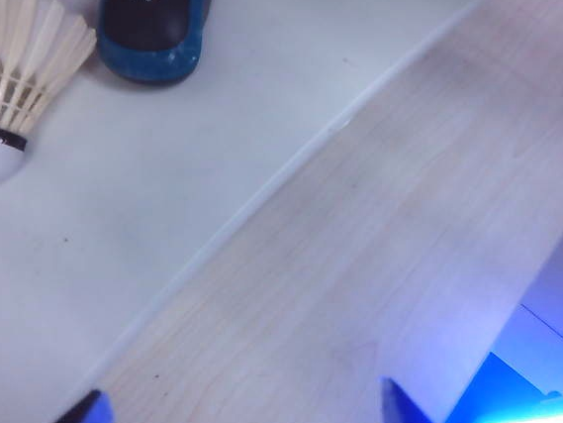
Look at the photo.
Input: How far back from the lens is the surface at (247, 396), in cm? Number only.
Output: 25.0
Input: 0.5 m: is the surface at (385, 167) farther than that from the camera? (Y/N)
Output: N
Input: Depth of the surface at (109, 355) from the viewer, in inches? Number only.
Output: 7.8
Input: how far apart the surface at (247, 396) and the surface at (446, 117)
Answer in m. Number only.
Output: 0.238
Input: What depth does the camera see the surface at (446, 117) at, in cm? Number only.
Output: 33.3
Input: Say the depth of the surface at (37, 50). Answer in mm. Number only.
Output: 206
